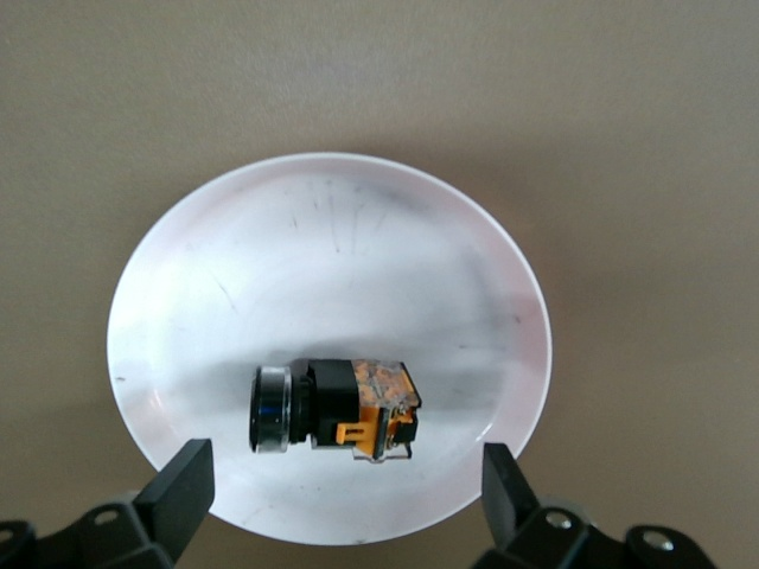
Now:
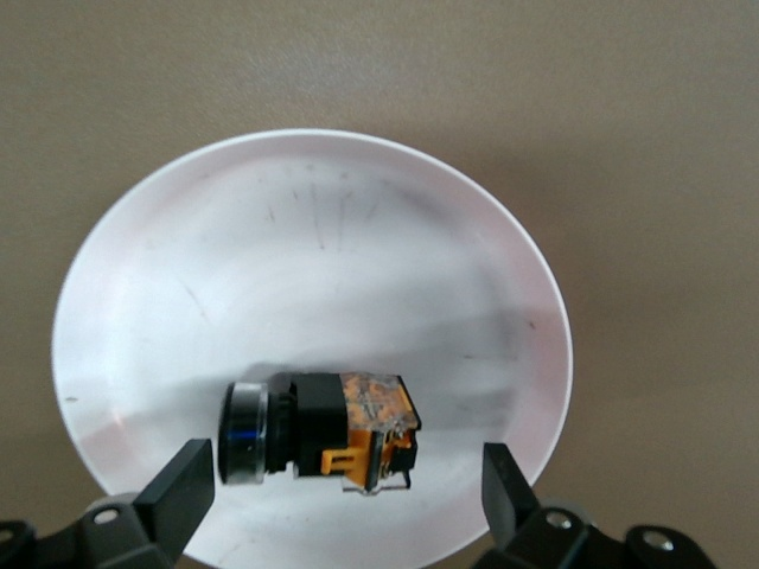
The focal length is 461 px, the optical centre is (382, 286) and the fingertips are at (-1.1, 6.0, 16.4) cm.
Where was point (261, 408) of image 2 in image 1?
[286, 387]
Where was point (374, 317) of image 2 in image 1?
[380, 310]
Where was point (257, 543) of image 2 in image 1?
[275, 508]
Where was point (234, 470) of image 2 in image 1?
[263, 439]
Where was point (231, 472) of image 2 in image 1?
[261, 441]
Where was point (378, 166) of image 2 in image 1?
[387, 182]
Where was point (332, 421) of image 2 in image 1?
[346, 399]
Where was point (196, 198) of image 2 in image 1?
[230, 208]
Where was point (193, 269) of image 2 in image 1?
[226, 268]
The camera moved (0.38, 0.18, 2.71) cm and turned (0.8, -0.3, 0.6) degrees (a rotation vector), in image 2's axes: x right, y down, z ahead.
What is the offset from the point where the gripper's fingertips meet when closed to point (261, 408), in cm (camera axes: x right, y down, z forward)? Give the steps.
Same point in image 1: (286, 387)
Lens distortion: small
Corrected for the turn = (286, 387) rotated by (-0.8, 0.3, -0.6) degrees = (289, 395)
Parallax in x = 289 - 261 = 28 px
Pixels from centre = 289 - 382 = -93 px
Depth = (focal length * move right - pixels from centre * move ahead) / parallax = (461 * 0.38 - (-93) * 2.71) / 28 = (175.18 - (-252.03)) / 28 = 427.21 / 28 = 15.3 cm
Right of the camera = (x - centre x) * depth / focal length = (261 - 382) * 15.3 / 461 = -4.0 cm
Down from the camera = (y - centre y) * depth / focal length = (408 - 286) * 15.3 / 461 = 4.0 cm
From the fingertips = (right, down, depth) - fingertips = (-4.0, 4.0, 15.3) - (-1.1, 6.0, 16.4) = (-2.9, -2.0, -1.1) cm
Between the fingers? no
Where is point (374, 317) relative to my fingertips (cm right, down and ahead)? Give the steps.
Same point in image 1: (380, 310)
Lens distortion: small
Corrected for the turn = (380, 310) rotated by (-0.8, 0.3, -0.6) degrees = (383, 316)
Parallax in x = 383 - 374 = 9 px, too small to triangulate
Depth ~ 17.5 cm
Right of the camera = (x - centre x) * depth / focal length = (374 - 382) * 17.5 / 461 = -0.3 cm
Down from the camera = (y - centre y) * depth / focal length = (317 - 286) * 17.5 / 461 = 1.2 cm
From the fingertips = (right, down, depth) - fingertips = (-0.3, 1.2, 17.5) - (-1.1, 6.0, 16.4) = (0.8, -4.8, 1.1) cm
Between the fingers? no
